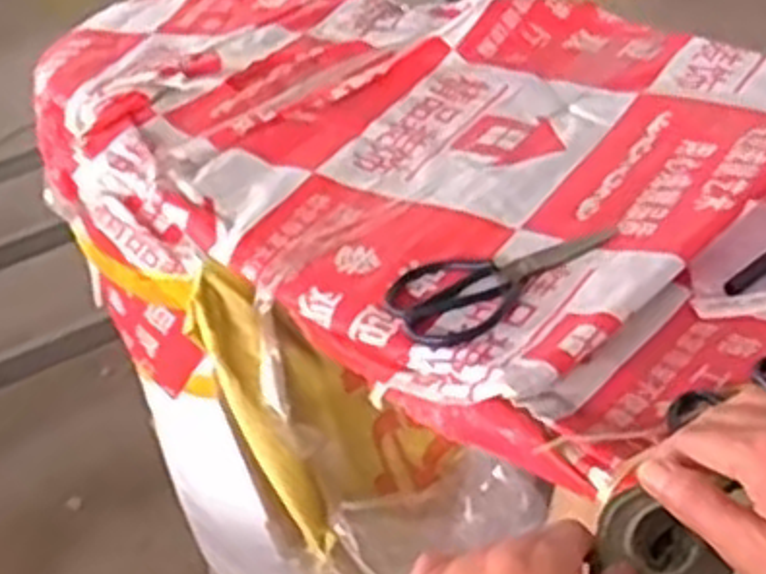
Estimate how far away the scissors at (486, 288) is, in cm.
94.9
